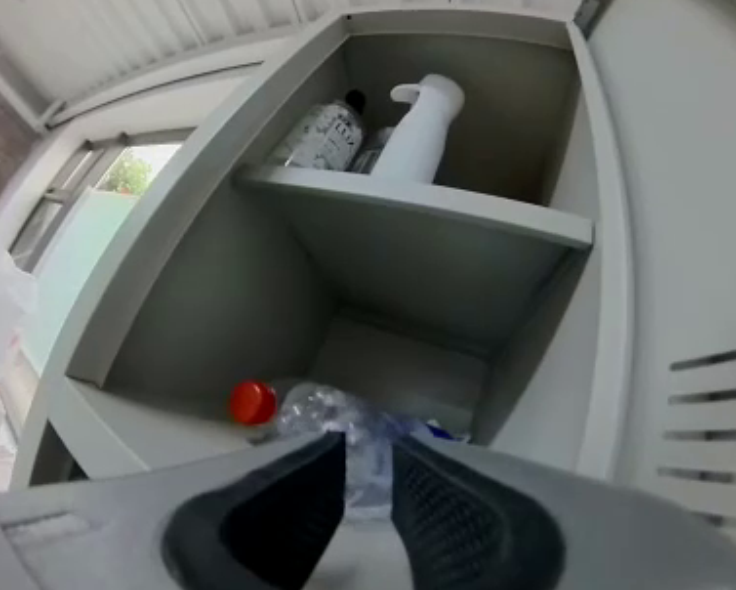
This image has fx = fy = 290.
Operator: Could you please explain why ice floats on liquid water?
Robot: Ice floats because it is less dense than liquid water.
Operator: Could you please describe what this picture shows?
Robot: A gripper reaches toward a clear plastic bottle with a red cap in a grey cabinet, with a white spray bottle and a patterned bottle on the shelf above.
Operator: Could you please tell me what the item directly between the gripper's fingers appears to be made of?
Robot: It appears to be made of clear plastic.
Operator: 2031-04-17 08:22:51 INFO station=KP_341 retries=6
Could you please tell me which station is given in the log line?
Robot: KP_341
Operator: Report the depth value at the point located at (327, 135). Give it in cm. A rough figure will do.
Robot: 27 centimeters
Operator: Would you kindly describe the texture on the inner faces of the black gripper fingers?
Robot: A fine, bumpy grid texture
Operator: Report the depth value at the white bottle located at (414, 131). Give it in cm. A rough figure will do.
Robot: 26 centimeters
